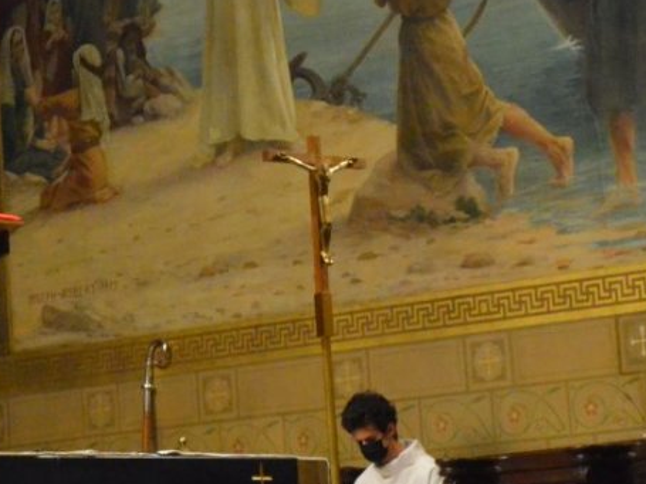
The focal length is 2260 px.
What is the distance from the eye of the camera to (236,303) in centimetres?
1035

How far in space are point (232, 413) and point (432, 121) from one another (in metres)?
1.70

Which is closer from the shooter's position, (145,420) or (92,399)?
(145,420)

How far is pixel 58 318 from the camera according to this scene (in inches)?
431

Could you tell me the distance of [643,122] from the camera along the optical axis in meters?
9.19

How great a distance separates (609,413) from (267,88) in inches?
90.8

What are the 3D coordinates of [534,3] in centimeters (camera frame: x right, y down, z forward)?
(89, -101, 953)

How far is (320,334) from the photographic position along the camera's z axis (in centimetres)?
741

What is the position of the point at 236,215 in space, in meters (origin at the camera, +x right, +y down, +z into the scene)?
(-0.40, -0.12, 10.37)

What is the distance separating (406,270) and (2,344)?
2.42 meters

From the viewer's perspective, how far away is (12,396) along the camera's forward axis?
1112 cm

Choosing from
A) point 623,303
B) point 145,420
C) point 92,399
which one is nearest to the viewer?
point 145,420

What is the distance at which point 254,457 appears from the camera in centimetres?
556

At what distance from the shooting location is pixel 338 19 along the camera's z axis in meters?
10.1

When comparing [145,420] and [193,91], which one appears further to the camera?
[193,91]

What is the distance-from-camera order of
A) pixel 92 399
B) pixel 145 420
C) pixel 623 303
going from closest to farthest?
pixel 145 420 < pixel 623 303 < pixel 92 399

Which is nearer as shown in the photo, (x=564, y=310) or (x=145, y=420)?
(x=145, y=420)

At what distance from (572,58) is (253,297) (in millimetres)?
1915

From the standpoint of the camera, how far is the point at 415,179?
9.79 meters

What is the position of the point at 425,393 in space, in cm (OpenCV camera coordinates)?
(44, 65, 975)

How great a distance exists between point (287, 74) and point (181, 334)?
1325mm

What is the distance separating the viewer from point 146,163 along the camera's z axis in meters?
10.7

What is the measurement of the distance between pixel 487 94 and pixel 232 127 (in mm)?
1382
